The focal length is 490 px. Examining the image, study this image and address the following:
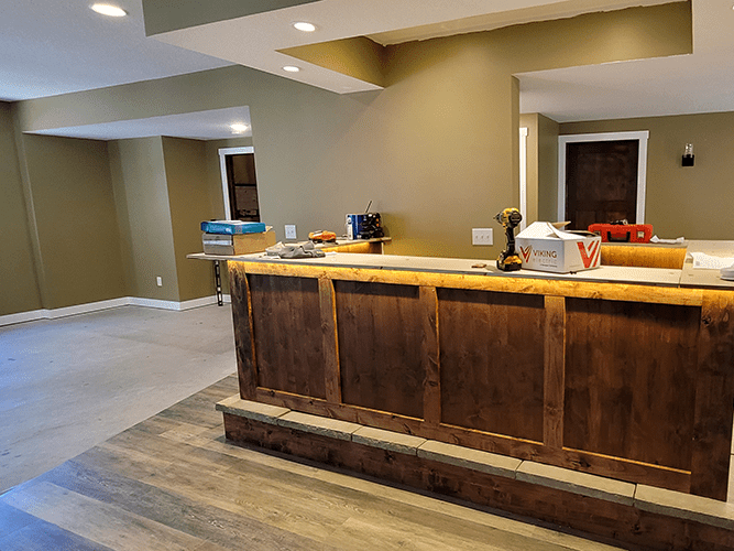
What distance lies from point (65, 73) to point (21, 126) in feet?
7.00

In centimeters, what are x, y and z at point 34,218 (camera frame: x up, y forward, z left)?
(72, 657, 419)

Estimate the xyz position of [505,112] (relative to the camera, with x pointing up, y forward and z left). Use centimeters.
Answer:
(109, 325, -93)

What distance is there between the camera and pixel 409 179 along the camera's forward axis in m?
3.72

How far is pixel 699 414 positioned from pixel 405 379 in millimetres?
1255

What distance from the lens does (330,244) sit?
10.8 feet

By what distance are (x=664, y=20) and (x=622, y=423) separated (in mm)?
2307

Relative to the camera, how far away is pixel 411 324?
2407 mm

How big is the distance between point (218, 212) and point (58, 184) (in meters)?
1.99

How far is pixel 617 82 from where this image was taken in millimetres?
3380

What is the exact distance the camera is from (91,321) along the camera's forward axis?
265 inches

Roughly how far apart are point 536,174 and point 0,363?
5.54 m

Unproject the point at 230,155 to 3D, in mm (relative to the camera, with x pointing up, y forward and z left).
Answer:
(1709, 7224, 1933)

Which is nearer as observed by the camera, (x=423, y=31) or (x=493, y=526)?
(x=493, y=526)

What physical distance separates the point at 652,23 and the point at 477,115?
1.13 metres

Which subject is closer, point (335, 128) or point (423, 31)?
point (423, 31)

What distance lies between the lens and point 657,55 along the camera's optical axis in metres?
2.78

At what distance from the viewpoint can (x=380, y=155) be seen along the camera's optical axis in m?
3.82

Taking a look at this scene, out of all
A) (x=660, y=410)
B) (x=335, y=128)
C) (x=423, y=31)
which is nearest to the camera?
(x=660, y=410)

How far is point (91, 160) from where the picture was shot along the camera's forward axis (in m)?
7.14

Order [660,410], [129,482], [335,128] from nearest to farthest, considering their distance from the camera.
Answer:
[660,410] → [129,482] → [335,128]

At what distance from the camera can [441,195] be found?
3.59m

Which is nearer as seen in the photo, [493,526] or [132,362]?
[493,526]
